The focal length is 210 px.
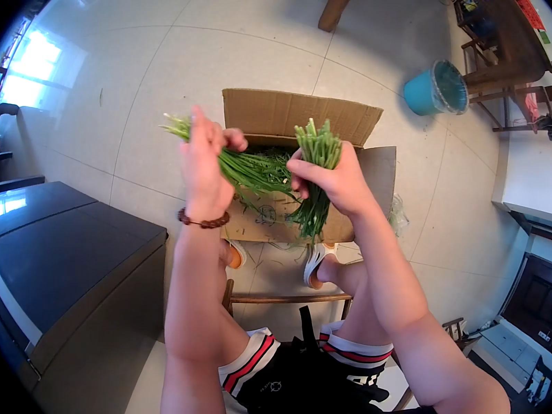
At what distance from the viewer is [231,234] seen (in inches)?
21.86

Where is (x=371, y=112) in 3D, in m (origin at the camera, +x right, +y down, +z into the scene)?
(0.220, -0.221, 0.423)

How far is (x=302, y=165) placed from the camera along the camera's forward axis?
9.94 inches

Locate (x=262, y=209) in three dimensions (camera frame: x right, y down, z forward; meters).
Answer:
(-0.036, 0.007, 0.545)

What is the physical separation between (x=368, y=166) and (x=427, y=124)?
68.3 centimetres

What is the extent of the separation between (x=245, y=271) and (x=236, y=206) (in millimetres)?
466

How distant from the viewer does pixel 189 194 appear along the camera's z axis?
240 mm

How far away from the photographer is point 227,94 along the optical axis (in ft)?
1.294

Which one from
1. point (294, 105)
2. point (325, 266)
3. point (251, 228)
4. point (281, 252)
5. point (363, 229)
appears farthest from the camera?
point (281, 252)

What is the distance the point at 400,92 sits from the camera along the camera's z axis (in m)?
0.789

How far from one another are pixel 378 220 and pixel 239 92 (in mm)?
362

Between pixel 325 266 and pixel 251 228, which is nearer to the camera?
pixel 251 228

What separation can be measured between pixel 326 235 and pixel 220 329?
0.358 meters

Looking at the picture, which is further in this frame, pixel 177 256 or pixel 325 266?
pixel 325 266

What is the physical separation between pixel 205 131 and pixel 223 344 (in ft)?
1.067

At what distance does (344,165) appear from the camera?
250 millimetres

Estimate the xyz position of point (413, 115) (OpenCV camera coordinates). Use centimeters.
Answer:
(66.8, -45.1, 80.9)

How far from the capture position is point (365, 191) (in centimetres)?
26.1

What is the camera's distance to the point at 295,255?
915 millimetres

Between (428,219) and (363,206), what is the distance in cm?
97.9

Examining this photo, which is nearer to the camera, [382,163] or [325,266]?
[382,163]

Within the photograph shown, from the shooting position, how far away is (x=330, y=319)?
103.7 cm

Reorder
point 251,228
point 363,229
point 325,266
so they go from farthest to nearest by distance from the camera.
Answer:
point 325,266 → point 251,228 → point 363,229
